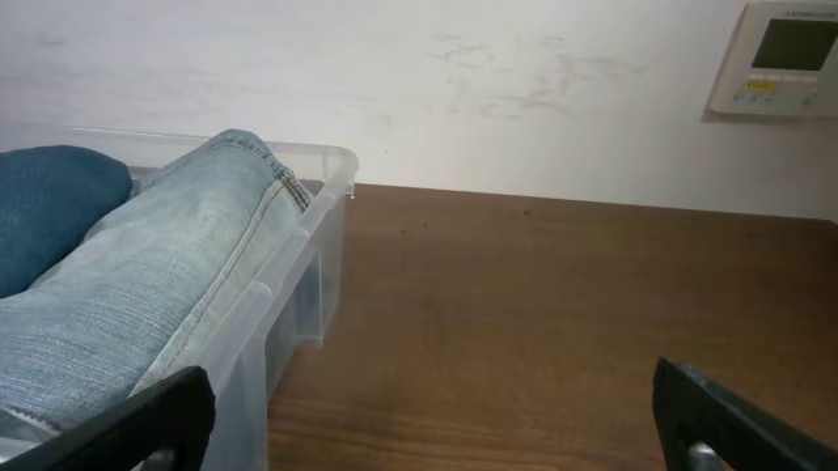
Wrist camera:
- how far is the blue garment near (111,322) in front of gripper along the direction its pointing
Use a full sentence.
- For the fingertips to be even with the blue garment near (111,322), the arm must advance 8 cm.
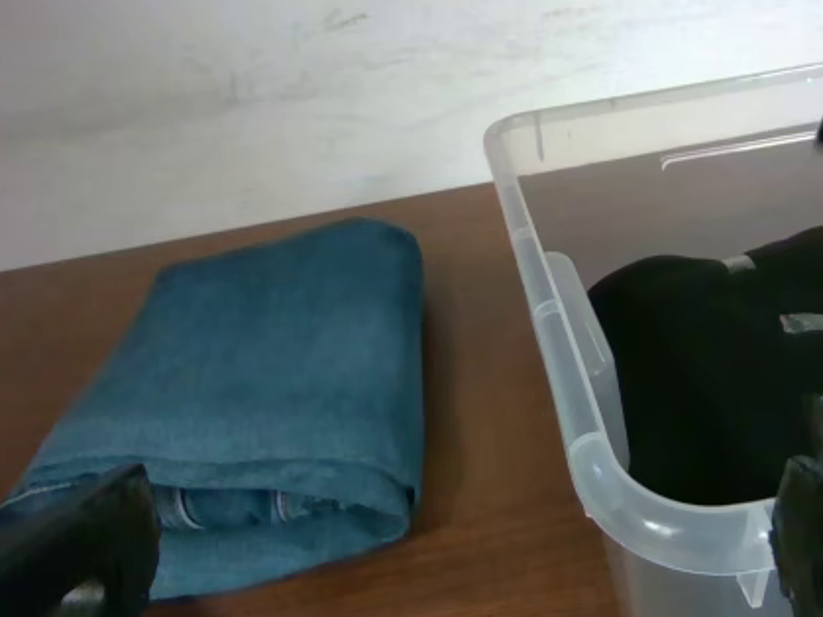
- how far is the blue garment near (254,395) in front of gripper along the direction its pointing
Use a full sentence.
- For the fingertips to be even with the blue garment near (254,395), the arm must advance 19 cm.
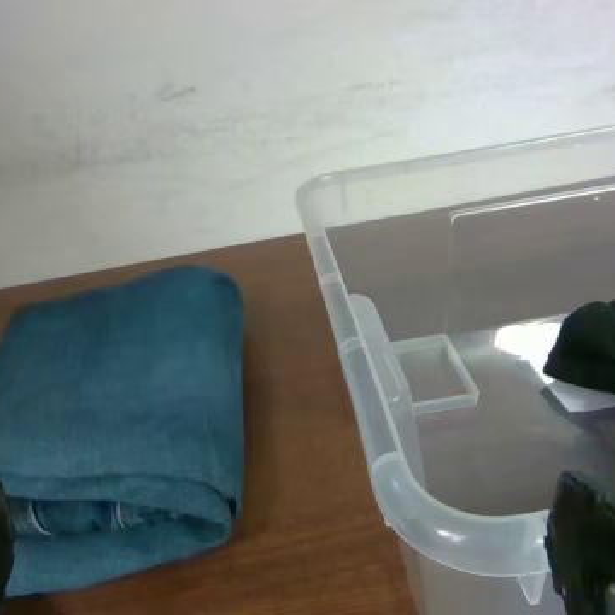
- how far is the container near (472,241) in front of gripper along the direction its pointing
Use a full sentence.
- For the fingertips to be even with the container near (472,241), the arm must advance 29 cm.
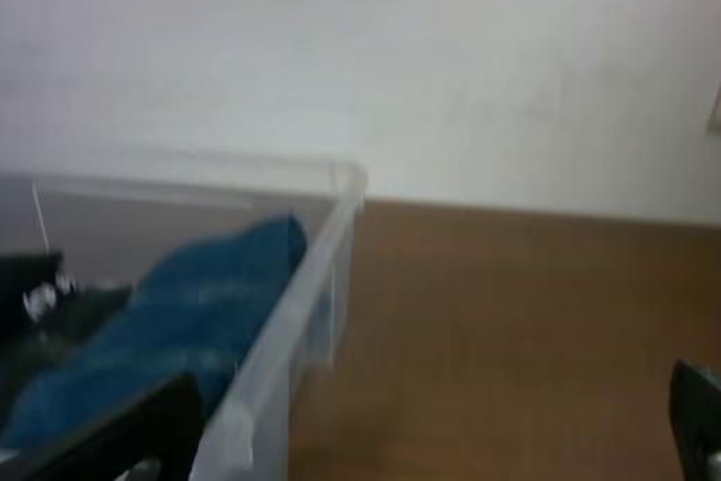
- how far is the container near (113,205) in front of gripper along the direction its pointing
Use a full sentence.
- For the fingertips to be even with the container near (113,205), the arm must advance 28 cm.
